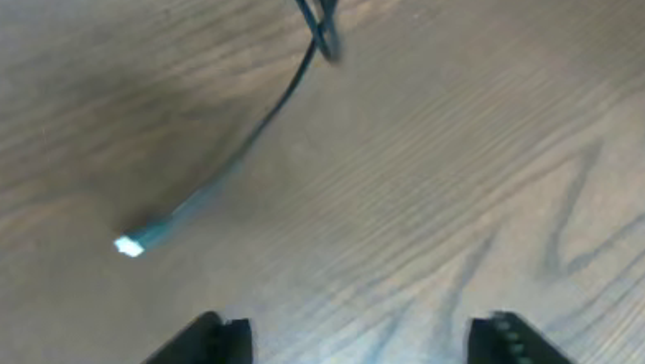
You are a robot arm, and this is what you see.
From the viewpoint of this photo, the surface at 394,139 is 0.379 m away.
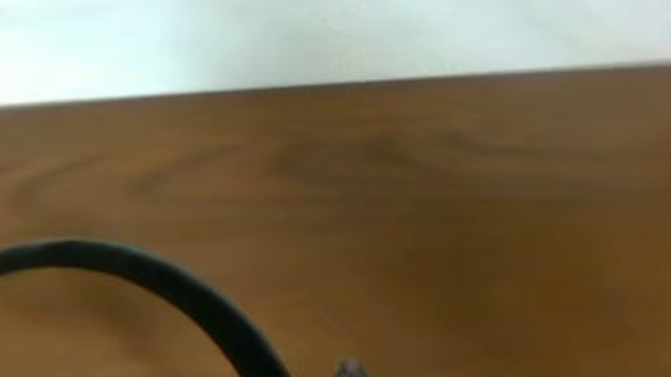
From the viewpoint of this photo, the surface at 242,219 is 0.557 m away.
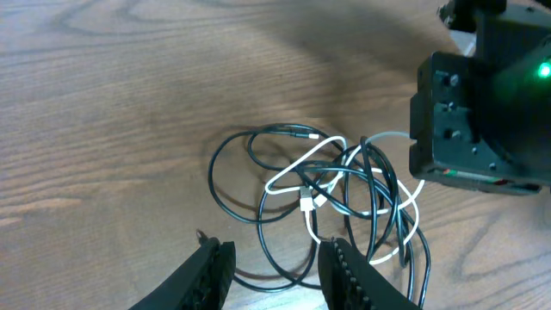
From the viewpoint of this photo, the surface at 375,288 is 0.064 m away.
